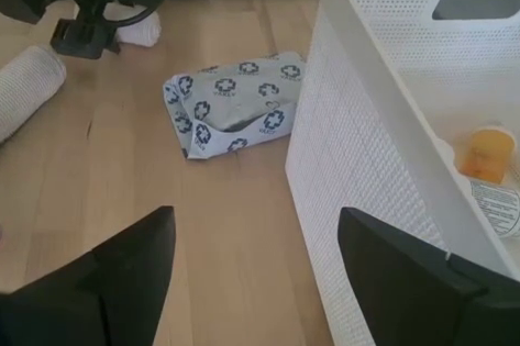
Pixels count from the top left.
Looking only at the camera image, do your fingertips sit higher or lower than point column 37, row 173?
The fingertips are lower in the camera image.
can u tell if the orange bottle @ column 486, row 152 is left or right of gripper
Going by the photo, right.
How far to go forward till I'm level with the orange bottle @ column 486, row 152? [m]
Around 0.266 meters to go.
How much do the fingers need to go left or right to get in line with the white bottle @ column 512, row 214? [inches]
It comes to 10.1 inches to the right.
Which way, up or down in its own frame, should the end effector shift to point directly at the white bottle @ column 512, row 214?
In the tool frame, pointing straight at the white bottle @ column 512, row 214 requires the gripper to move down.
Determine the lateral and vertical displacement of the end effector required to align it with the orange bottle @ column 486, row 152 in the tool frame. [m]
Move 0.274 meters to the right and 0.064 meters down.
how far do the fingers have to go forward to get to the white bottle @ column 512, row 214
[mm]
Looks like 192 millimeters.
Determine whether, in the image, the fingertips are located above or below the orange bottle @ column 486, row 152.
In the image, the fingertips are below the orange bottle @ column 486, row 152.
